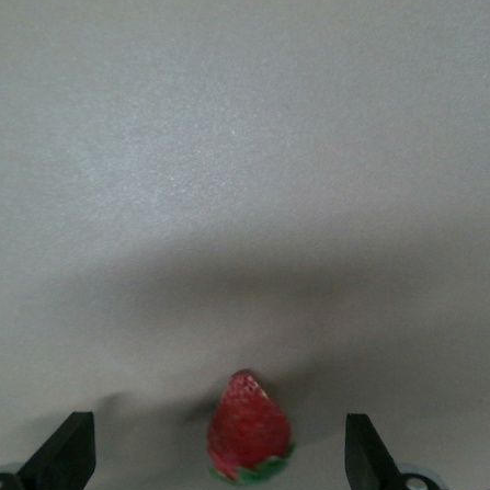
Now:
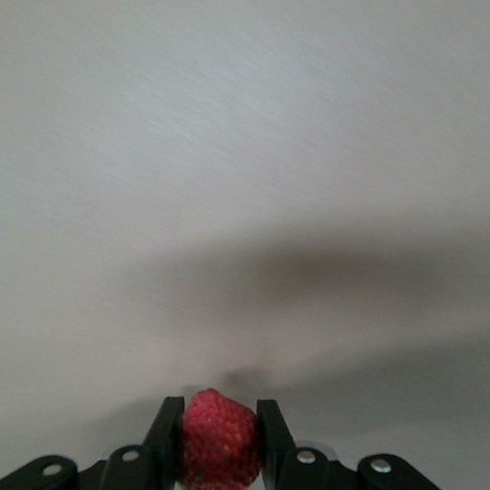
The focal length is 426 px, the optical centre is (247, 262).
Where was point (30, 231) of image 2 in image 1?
hidden
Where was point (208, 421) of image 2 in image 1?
moved
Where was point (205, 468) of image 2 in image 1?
moved
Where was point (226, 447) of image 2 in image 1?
moved
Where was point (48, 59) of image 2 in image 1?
[71, 274]
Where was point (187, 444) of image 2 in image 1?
moved
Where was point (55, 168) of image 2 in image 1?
[79, 377]
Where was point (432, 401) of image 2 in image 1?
out of view
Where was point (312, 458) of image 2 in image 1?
on the gripper
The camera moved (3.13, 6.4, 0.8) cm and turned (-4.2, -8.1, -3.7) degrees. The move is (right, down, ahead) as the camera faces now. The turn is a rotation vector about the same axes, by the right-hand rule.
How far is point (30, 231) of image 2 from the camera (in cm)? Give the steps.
Match in image 1: hidden, so can't triangulate
Depth ≈ 16.7 cm
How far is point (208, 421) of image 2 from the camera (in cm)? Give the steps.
Match in image 1: it moved, so can't triangulate
Depth ≈ 13.5 cm
